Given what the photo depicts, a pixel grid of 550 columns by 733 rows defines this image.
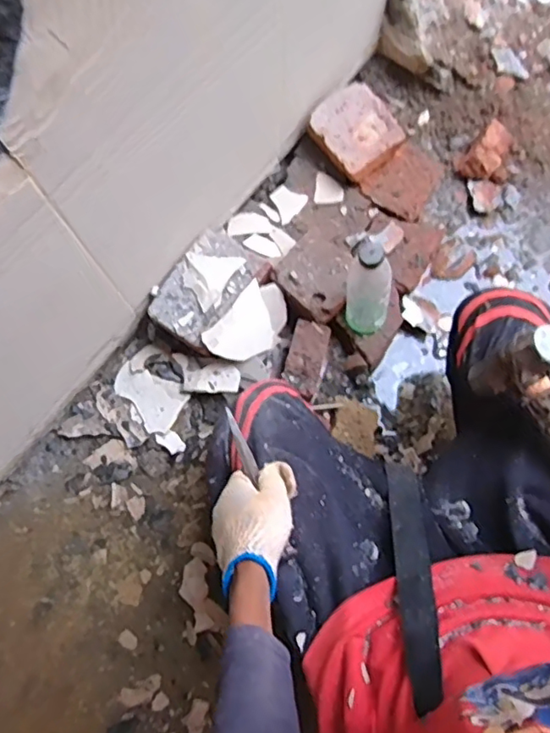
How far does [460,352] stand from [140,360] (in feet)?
1.491

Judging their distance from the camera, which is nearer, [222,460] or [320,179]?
[222,460]

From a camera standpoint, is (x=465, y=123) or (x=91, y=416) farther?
(x=465, y=123)

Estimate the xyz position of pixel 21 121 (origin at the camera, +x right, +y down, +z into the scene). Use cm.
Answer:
(-19.9, -19.2, 45.3)

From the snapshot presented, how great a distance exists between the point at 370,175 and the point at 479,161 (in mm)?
172

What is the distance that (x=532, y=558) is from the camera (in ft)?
1.717

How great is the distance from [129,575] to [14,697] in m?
0.204

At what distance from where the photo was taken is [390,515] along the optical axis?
0.591m

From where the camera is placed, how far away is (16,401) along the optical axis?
0.719 meters

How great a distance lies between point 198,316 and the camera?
2.587 feet

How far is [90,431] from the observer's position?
0.829 meters

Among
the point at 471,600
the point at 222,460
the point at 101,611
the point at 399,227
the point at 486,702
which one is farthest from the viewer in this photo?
the point at 399,227

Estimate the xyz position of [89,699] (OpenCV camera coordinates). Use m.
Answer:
(-0.240, 0.431, 0.747)

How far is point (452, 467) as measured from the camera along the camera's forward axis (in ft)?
1.981

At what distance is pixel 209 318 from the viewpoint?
0.786 meters

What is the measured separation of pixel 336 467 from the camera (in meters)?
0.638

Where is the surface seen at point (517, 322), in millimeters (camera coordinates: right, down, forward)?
(260, -48, 619)

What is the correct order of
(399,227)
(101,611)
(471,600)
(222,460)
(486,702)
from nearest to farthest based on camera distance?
(486,702), (471,600), (222,460), (101,611), (399,227)

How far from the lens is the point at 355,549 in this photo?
0.579m

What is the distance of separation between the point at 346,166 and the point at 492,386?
43.5cm

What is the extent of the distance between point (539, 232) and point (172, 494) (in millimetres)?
686

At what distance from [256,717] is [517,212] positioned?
2.647 feet

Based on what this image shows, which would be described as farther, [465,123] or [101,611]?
[465,123]
